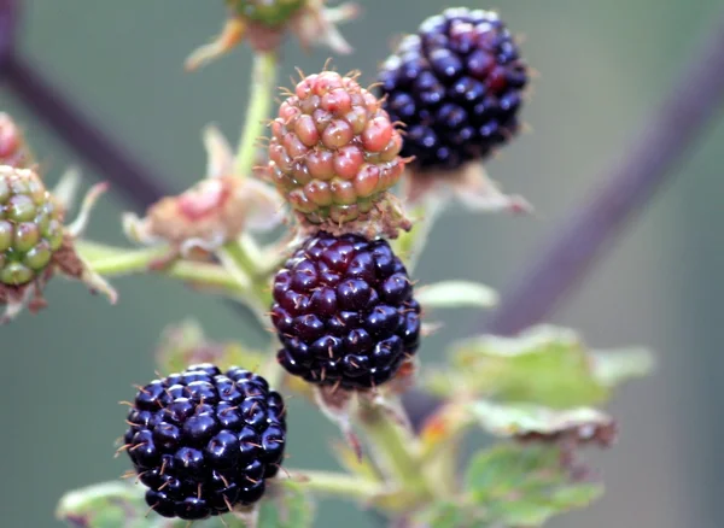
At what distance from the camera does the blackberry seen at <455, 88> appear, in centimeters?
The blackberry seen at <455, 88> sits about 15.0 cm away.

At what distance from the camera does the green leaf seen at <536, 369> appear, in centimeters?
The green leaf seen at <536, 369> sits about 18.0 cm away.

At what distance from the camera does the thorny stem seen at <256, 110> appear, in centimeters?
The thorny stem seen at <256, 110> sits about 15.6 cm away.

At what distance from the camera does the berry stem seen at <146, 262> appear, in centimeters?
The berry stem seen at <146, 262> sits about 14.6 cm away.

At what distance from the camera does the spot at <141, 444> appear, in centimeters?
The spot at <141, 444> sits about 13.1 cm away.

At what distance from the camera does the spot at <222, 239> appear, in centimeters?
The spot at <222, 239> sits about 14.8 cm away.

